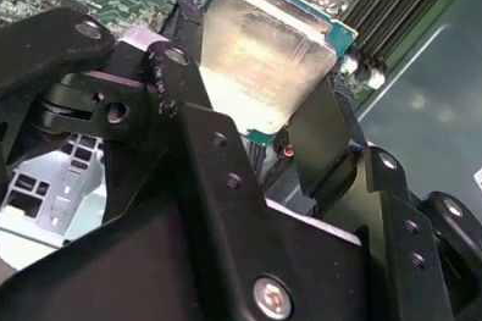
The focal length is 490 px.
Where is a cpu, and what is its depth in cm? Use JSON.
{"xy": [264, 61], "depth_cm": 14.5}
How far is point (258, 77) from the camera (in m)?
0.15
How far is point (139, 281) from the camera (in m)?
0.06
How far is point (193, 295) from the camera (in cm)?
6.5
